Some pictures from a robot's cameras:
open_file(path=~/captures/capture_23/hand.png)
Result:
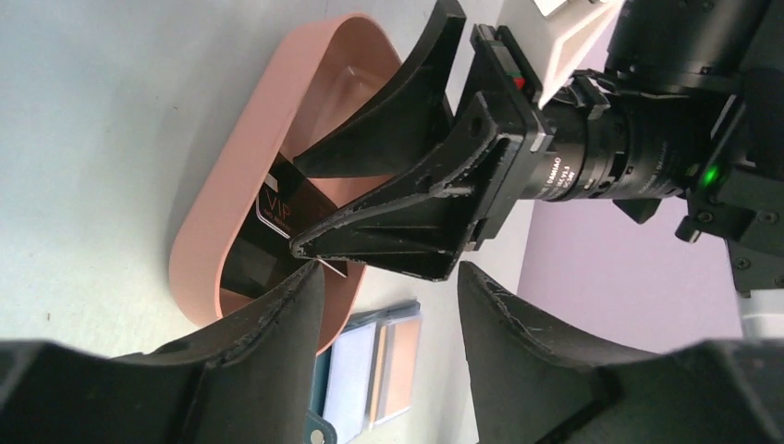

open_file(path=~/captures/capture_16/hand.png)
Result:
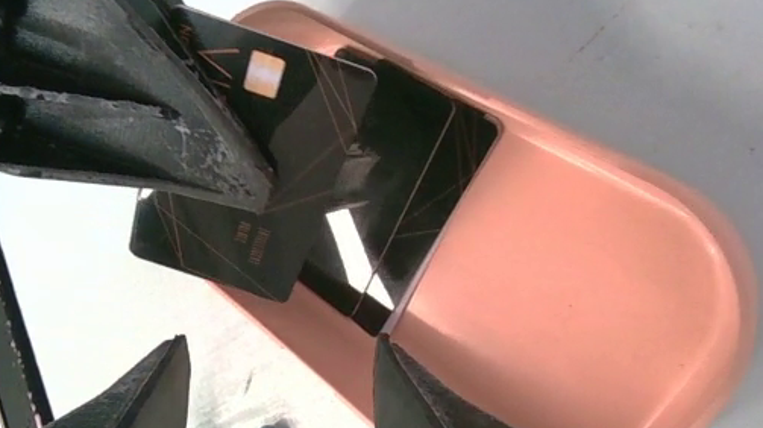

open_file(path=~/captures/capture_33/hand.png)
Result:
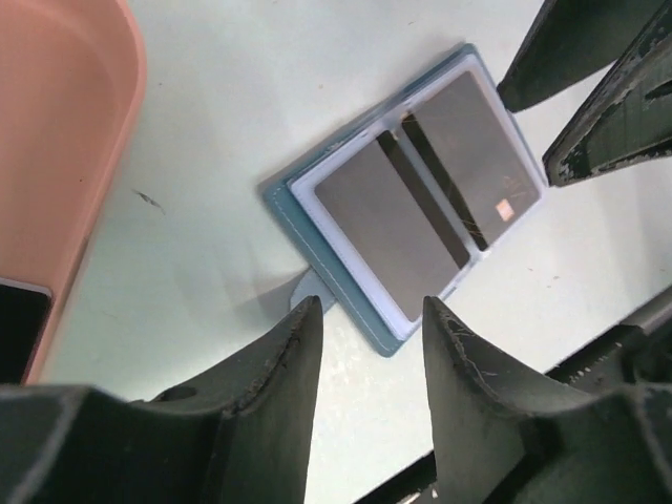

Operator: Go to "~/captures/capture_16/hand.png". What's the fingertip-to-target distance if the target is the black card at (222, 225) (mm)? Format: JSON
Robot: {"result_mm": 62}
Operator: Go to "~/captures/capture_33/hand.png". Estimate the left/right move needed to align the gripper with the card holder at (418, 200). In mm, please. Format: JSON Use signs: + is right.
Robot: {"right_mm": 24}
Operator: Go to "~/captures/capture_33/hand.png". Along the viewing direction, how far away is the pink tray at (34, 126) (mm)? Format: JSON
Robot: {"result_mm": 160}
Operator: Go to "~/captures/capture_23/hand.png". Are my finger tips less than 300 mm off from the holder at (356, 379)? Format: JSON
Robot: {"result": true}
